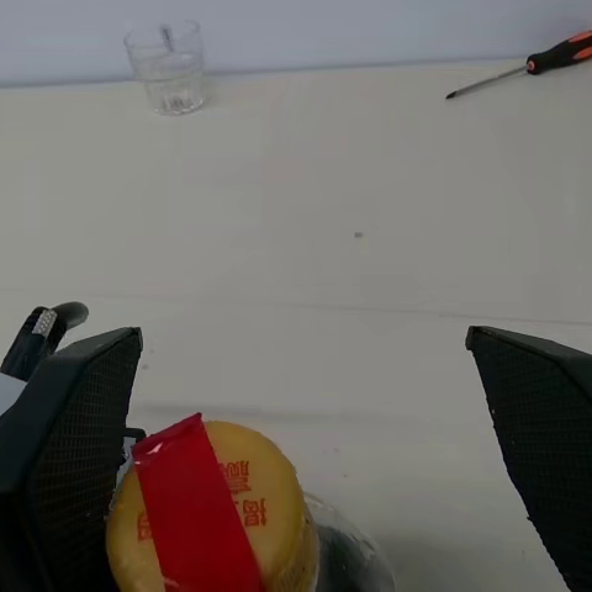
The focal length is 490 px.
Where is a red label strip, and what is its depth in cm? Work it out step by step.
Location: (205, 554)
Edges: (150, 529), (232, 501)
Apparent size = sqrt((232 - 150)^2 + (529 - 501)^2) = 87 px
Physical size: about 1.4 cm
Distance from the camera = focal length * physical size / apparent size = 490 * 1.4 / 87 = 7.9 cm
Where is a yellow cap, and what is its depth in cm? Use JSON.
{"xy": [259, 475], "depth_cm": 8.4}
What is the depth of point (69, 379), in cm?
7.1
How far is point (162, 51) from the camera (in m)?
0.528
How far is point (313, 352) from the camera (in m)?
0.286
